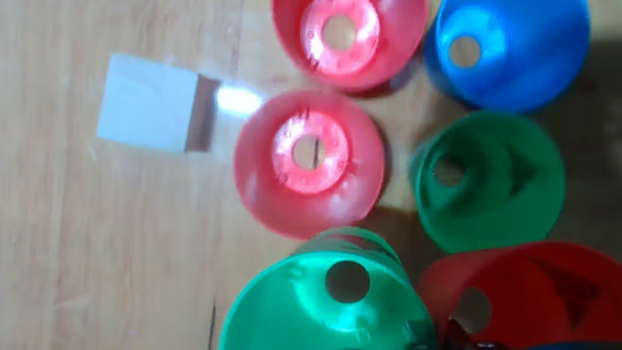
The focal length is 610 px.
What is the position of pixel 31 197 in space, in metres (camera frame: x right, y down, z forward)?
(-0.180, 0.015, 0.401)

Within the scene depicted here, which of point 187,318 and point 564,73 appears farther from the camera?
point 187,318

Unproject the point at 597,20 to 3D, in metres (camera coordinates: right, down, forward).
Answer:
(0.184, -0.099, 0.392)

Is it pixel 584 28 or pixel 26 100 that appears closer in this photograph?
pixel 584 28

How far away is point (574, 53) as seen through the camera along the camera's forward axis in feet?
1.015

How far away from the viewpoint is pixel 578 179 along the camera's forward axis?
0.403 metres

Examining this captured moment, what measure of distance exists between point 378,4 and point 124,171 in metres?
0.193

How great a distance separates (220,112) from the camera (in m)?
0.396

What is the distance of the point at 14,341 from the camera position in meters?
0.410

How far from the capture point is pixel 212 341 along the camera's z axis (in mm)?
411

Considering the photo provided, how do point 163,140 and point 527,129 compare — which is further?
point 163,140

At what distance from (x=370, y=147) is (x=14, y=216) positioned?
238mm

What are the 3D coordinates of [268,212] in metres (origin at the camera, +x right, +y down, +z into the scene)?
(-0.024, 0.021, 0.338)

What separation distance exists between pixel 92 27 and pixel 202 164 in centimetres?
10.8

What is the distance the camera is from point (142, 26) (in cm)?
39.1

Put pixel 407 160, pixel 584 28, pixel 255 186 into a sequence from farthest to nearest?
pixel 407 160 > pixel 255 186 > pixel 584 28

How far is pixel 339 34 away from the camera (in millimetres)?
392

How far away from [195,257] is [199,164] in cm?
6.2

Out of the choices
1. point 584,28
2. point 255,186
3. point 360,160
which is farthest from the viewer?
point 360,160

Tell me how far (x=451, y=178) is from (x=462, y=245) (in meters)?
0.079

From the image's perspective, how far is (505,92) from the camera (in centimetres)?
35.8

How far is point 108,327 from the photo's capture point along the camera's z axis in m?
0.410

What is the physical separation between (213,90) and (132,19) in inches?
2.58
